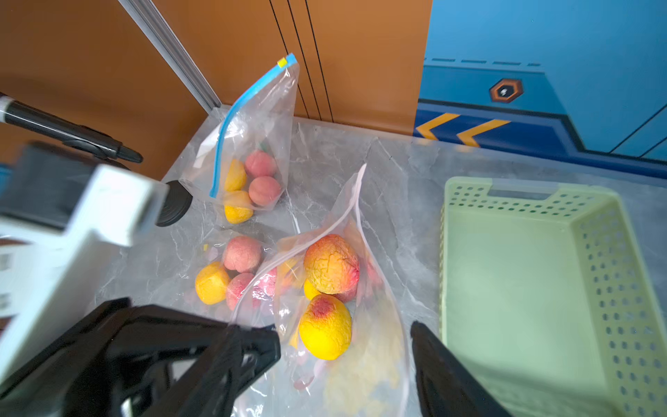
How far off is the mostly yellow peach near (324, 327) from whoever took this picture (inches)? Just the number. 10.5
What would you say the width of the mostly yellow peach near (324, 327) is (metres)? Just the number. 0.062
